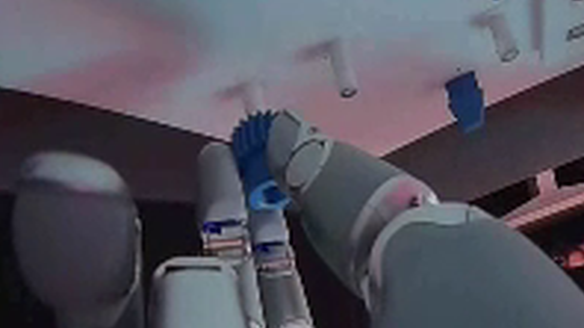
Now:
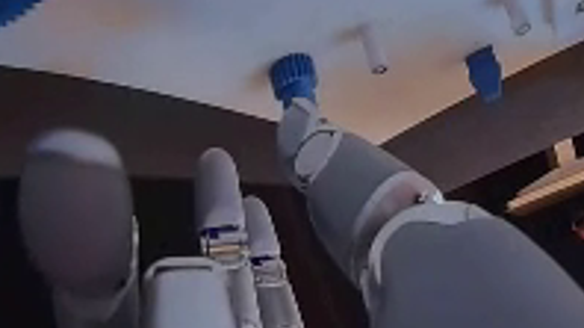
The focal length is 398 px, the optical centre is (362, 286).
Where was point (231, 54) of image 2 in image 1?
[185, 69]
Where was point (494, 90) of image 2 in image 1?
[475, 119]
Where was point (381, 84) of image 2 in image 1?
[351, 108]
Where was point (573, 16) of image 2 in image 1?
[563, 43]
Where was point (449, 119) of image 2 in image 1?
[424, 150]
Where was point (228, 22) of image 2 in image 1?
[177, 32]
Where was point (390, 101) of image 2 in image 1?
[362, 128]
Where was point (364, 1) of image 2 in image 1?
[332, 15]
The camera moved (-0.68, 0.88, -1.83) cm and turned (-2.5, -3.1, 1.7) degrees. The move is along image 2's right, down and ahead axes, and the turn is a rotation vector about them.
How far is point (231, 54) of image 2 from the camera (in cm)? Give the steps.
Match in image 1: (185, 69)
Lens distortion: too large to triangulate
Depth ≈ 15.1 cm
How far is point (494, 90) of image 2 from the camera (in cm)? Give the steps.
Match in image 1: (475, 119)
Lens distortion: too large to triangulate
Depth ≈ 21.9 cm
